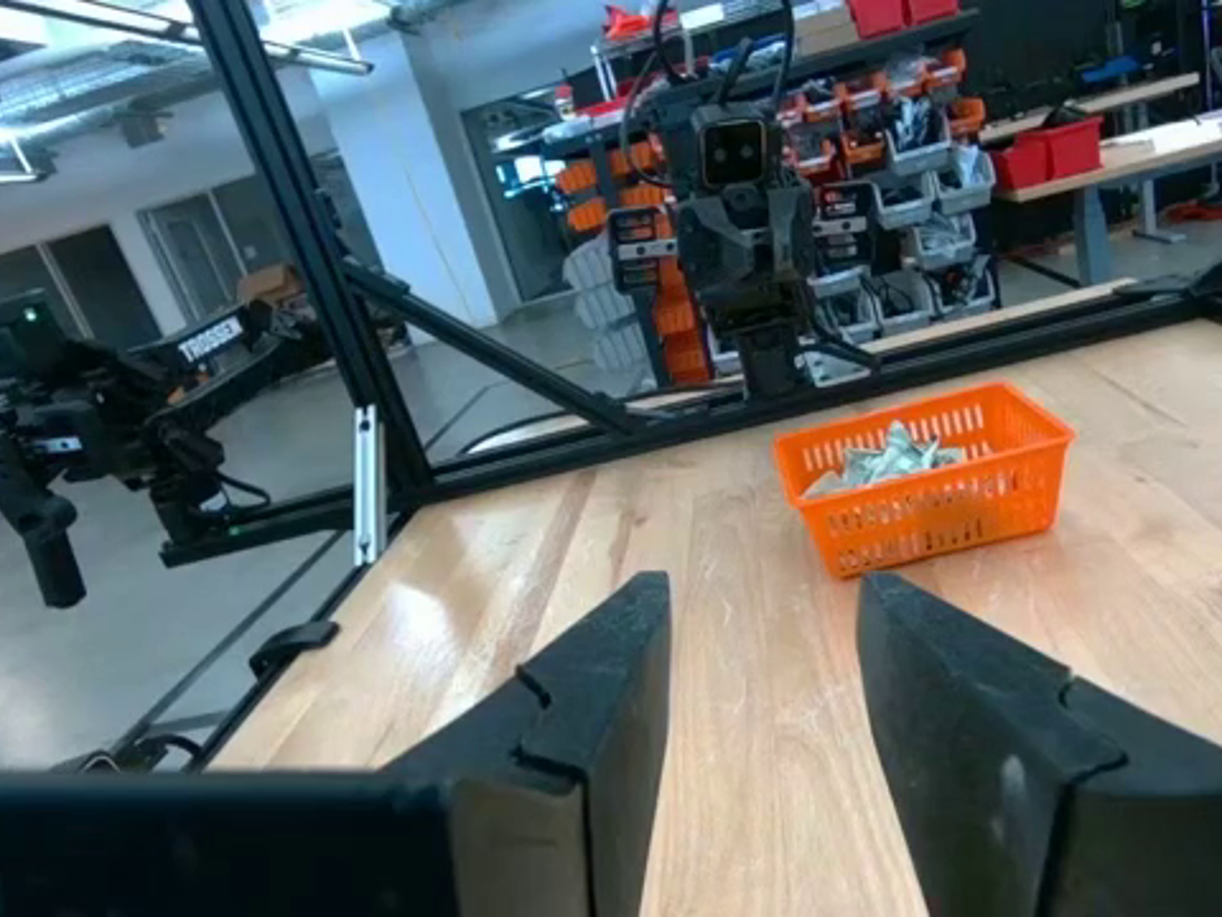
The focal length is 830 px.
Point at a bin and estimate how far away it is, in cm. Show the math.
Pixel: (930, 480)
Endpoints: (798, 509), (1071, 443)
Size in the image = sqrt((1071 - 798)**2 + (509 - 443)**2) = 281 px
Physical size ~ 14.3 cm
Depth = focal length * physical size / size in the image = 830 * 14.3 / 281 = 42.2 cm
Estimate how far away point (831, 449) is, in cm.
53.3
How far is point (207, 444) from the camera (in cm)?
80.5
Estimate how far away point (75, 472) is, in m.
0.662
